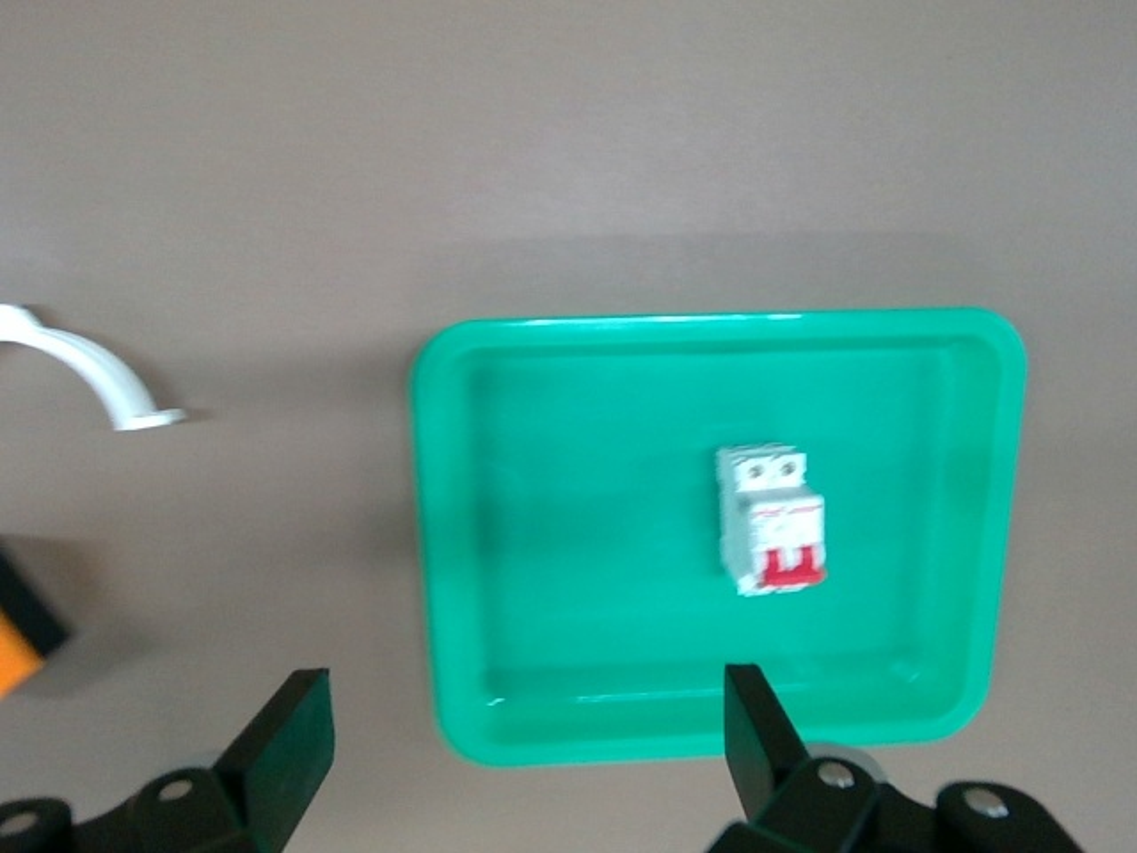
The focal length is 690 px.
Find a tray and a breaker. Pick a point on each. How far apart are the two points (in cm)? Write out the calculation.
Tray: pixel (711, 326), depth ~ 35.9 cm
Breaker: pixel (775, 523), depth ~ 33.9 cm
Gap across the image ~ 10.4 cm
Depth gap = 35.9 - 33.9 = 2.0 cm
Straight-line distance = sqrt(gap across the image**2 + depth gap**2) = sqrt(10.4**2 + 2.0**2) = 10.6 cm
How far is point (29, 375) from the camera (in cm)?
37.1
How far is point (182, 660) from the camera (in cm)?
41.2
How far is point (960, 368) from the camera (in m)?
0.39
